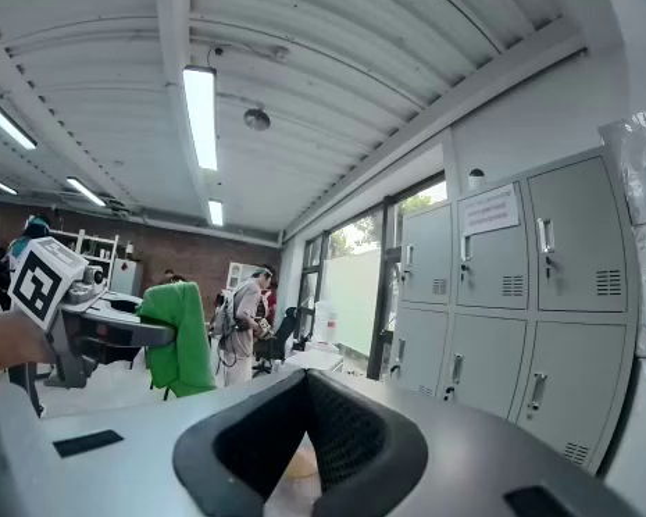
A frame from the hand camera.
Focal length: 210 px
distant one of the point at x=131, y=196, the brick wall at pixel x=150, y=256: the brick wall at pixel x=150, y=256
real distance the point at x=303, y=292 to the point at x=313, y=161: 2.72 meters
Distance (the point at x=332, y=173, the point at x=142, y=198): 3.94 meters
